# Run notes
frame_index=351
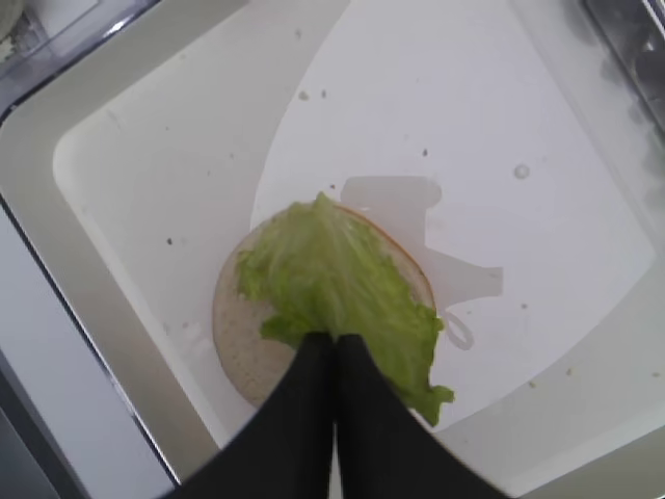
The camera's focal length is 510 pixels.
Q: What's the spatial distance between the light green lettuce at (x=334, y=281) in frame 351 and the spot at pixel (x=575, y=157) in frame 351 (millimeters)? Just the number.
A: 124
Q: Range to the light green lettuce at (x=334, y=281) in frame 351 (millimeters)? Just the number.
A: 134
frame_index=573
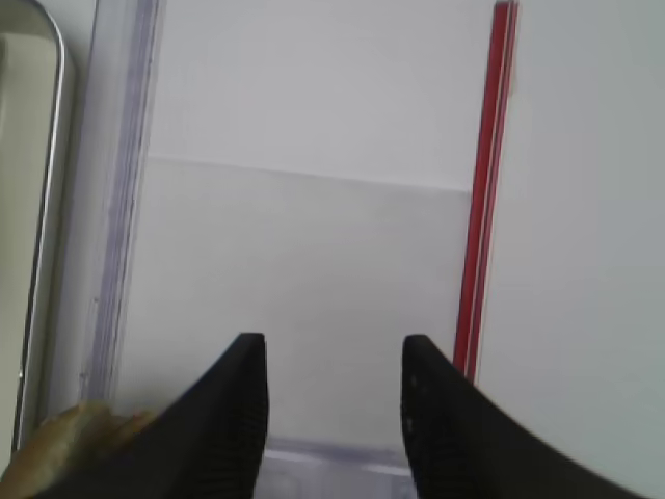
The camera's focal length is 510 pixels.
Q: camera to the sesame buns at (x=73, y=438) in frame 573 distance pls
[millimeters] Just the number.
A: 162
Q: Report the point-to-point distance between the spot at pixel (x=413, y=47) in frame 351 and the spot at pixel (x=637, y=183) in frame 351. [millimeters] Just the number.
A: 103
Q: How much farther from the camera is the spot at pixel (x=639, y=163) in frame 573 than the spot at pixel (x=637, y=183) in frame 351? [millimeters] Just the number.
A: 30
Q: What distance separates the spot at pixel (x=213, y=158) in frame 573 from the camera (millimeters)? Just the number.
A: 234
